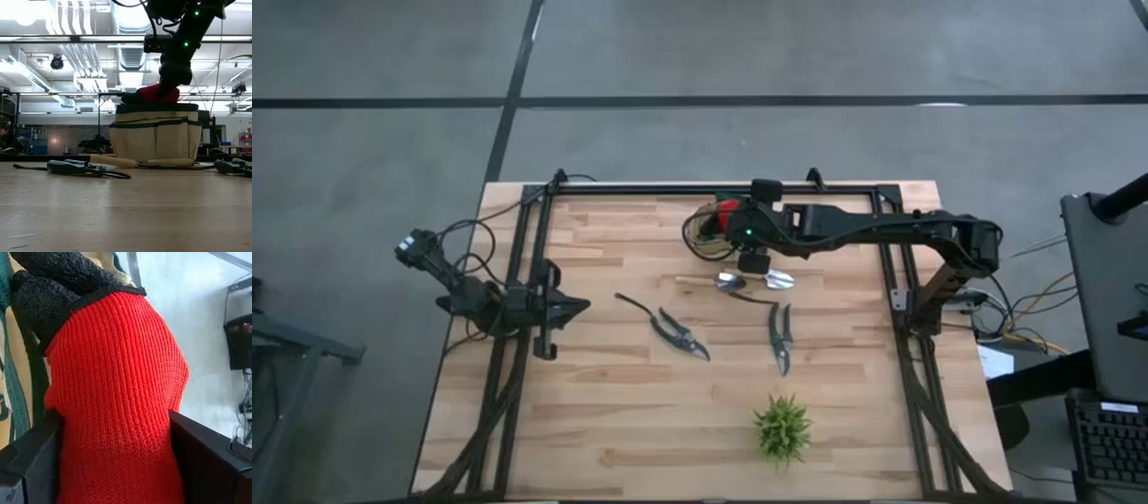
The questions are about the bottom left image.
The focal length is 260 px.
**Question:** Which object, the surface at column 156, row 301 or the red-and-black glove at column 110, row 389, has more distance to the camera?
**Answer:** surface at column 156, row 301

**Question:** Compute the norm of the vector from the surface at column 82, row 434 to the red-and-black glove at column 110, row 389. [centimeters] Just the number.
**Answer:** 2

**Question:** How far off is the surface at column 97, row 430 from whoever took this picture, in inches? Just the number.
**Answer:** 3

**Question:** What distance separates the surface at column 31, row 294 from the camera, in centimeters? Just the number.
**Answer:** 10

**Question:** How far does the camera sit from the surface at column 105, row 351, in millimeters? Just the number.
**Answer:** 92

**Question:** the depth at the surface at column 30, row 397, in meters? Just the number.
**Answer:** 0.11

